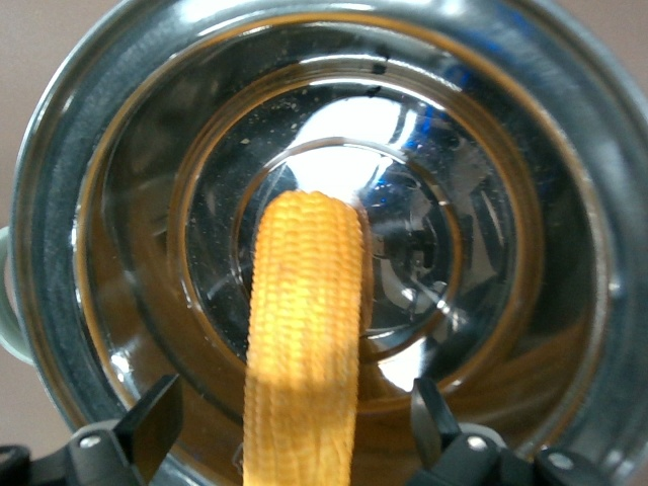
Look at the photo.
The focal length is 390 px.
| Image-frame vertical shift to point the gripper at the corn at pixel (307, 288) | up |
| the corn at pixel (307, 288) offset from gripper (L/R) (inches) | right: 0.1 |
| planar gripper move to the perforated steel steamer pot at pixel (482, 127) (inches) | right: 3.3, up: 4.4 |
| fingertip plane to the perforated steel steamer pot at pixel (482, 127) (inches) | 1.1 |
